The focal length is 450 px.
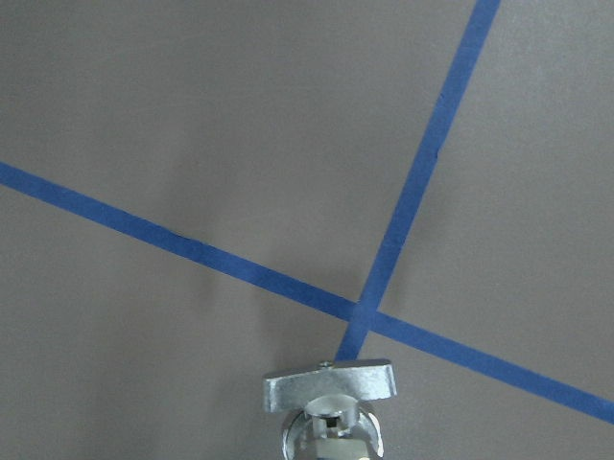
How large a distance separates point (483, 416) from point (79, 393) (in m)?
0.200

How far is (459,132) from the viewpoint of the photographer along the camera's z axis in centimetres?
20.4

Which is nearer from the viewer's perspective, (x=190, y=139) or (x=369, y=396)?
(x=369, y=396)

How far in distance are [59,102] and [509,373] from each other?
0.250 meters

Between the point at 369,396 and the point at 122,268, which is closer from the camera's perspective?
the point at 369,396

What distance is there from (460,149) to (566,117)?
49 millimetres

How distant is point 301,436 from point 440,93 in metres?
0.159

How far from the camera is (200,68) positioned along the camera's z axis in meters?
0.206

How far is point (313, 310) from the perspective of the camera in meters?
0.214

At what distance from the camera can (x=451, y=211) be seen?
208 millimetres

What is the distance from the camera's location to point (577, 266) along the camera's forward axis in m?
0.208

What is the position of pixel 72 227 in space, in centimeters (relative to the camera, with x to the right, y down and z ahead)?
(-11.3, -0.2, 21.5)

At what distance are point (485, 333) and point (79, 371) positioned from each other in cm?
20.0

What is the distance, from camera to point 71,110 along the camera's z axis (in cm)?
21.0

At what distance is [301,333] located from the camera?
215 millimetres

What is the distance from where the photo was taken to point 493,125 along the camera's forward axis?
0.203m

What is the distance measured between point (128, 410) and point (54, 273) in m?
0.077

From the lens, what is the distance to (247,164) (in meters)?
0.209

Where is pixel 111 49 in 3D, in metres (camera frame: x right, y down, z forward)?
(-0.091, -0.085, 0.206)

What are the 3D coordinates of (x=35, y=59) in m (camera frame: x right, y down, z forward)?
(-0.127, -0.081, 0.208)
